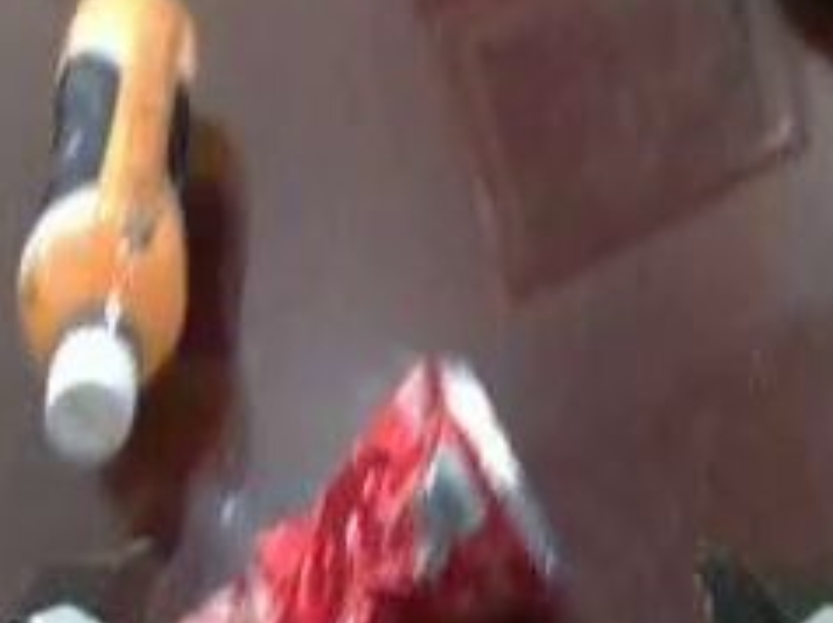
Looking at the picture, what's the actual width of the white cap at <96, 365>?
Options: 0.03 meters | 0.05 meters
0.03 meters
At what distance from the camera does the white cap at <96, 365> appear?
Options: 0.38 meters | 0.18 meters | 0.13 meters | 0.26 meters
0.38 meters
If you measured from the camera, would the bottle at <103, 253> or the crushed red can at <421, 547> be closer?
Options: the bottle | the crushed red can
the crushed red can
